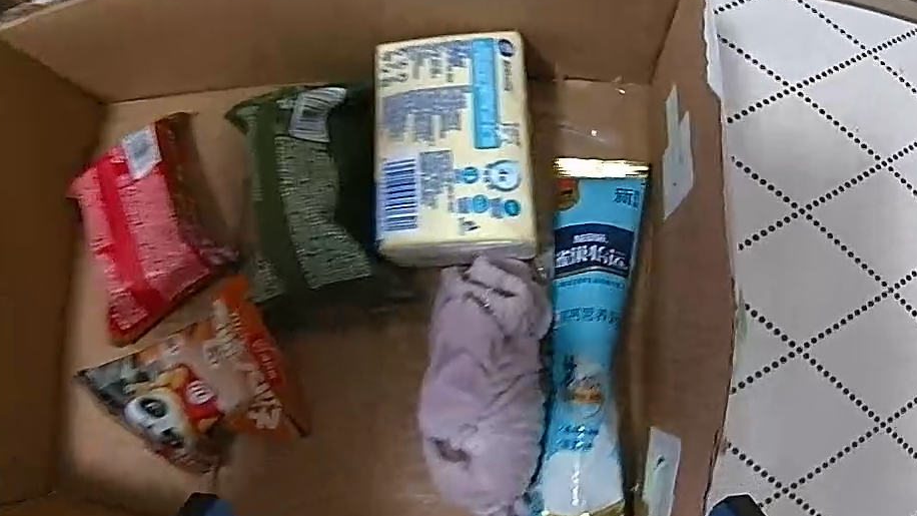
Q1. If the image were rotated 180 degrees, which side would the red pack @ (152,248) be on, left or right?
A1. Right.

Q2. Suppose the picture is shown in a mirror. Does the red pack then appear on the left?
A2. No.

